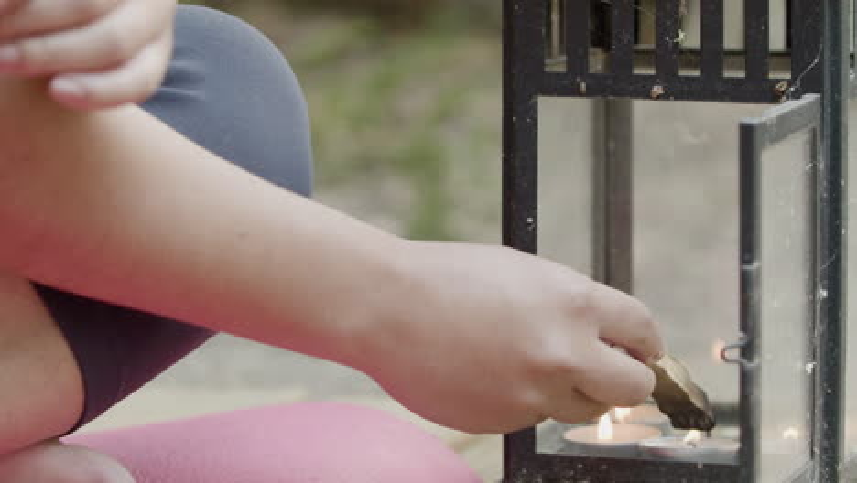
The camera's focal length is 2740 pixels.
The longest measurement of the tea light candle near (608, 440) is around four centimetres.
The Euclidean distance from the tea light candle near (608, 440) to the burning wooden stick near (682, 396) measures twelve centimetres.
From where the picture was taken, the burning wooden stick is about one hundred three centimetres away.
